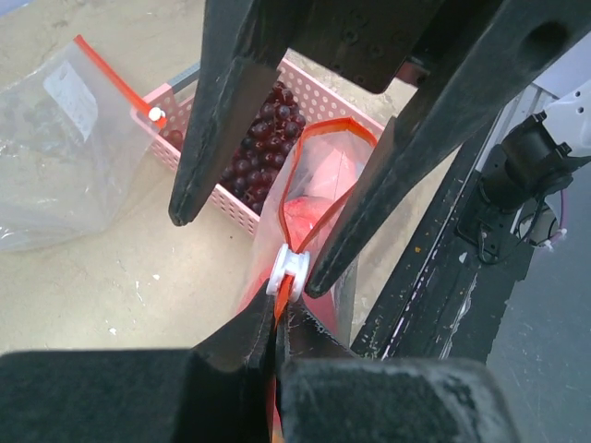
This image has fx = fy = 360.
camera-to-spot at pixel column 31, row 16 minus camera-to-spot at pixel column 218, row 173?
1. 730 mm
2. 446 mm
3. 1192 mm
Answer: 2. 446 mm
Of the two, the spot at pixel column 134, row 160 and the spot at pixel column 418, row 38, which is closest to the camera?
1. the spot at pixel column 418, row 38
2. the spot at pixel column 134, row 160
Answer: 1. the spot at pixel column 418, row 38
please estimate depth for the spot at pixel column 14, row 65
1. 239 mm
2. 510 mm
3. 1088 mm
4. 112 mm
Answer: 2. 510 mm
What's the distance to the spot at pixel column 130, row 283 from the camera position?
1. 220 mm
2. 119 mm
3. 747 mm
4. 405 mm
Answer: 4. 405 mm
